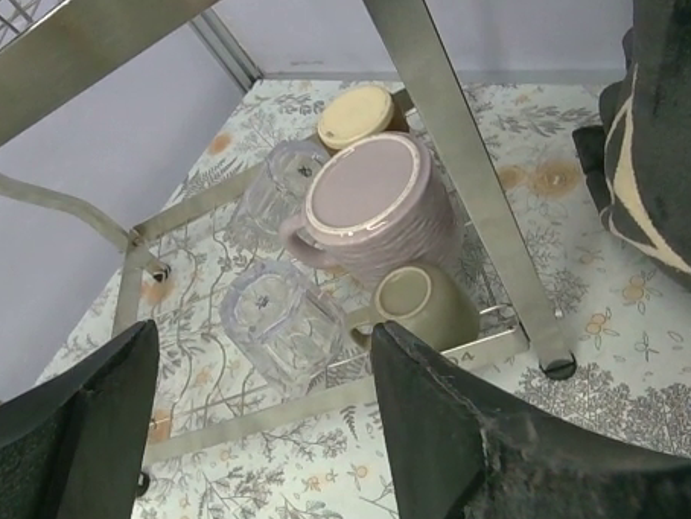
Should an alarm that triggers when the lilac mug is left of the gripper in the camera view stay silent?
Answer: yes
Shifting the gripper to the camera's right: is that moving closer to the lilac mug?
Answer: yes
